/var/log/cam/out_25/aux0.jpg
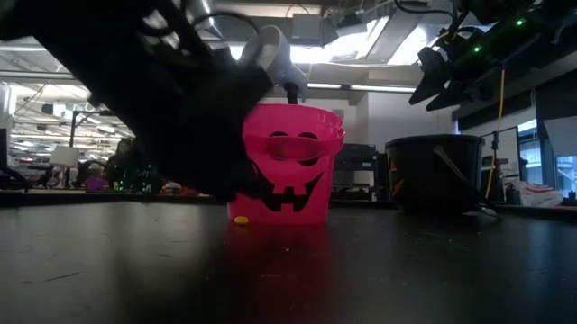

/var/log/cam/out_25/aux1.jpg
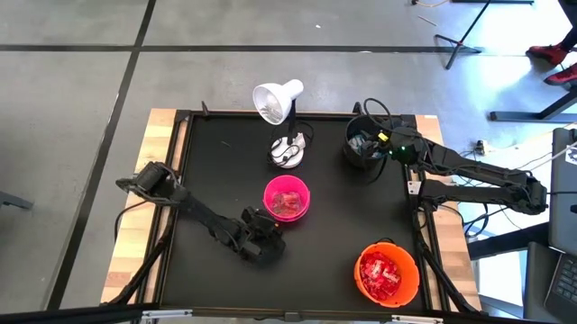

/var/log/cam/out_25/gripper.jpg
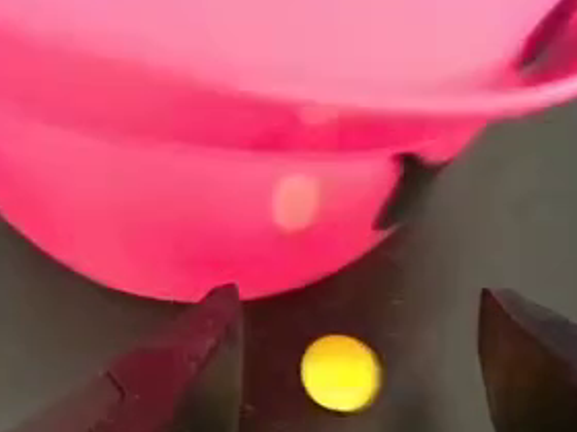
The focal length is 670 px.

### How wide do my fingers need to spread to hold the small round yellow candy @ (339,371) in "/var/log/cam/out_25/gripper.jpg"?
1.6 cm

